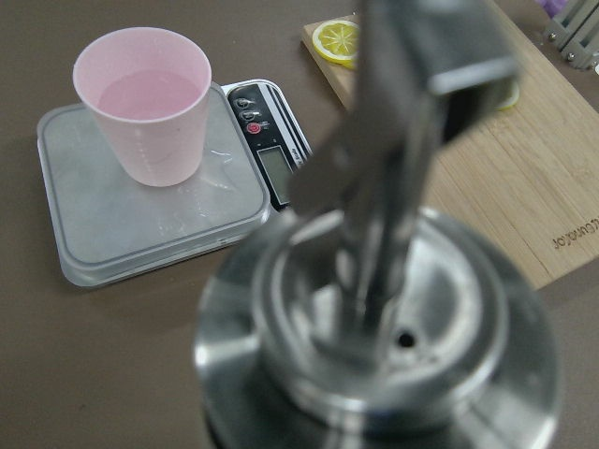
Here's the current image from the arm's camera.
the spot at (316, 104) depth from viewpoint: 418 mm
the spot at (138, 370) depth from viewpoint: 290 mm
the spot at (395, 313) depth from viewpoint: 118 mm
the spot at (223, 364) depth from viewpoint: 118 mm
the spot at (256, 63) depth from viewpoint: 433 mm
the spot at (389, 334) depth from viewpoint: 115 mm
